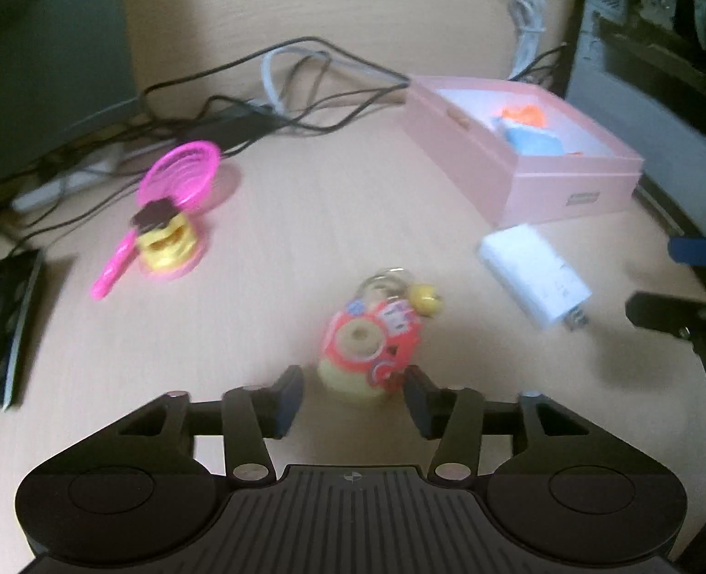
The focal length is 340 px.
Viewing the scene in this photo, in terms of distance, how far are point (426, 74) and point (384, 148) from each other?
0.180 m

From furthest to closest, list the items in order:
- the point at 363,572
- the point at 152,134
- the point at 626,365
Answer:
the point at 152,134
the point at 626,365
the point at 363,572

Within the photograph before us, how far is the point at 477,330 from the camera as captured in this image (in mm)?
194

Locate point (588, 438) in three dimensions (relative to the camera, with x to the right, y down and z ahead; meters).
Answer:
(0.056, 0.036, 0.061)

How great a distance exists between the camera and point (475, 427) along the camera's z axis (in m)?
0.077

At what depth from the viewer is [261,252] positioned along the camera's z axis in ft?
0.773

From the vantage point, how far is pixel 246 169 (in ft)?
1.022

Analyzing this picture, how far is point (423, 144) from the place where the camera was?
335 millimetres

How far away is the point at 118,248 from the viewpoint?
0.222 meters

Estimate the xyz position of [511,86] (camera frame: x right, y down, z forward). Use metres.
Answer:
(0.206, -0.259, 0.352)

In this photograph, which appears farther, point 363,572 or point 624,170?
point 624,170

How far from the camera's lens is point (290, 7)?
0.298 metres

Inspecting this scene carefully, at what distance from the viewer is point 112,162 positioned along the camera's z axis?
319 mm

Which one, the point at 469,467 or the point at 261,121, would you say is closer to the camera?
the point at 469,467

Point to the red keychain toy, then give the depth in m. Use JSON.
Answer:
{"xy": [372, 344], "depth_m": 0.154}

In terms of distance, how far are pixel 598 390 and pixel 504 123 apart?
0.279 metres

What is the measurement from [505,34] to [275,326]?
0.507 metres

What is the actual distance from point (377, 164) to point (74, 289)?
0.299 metres
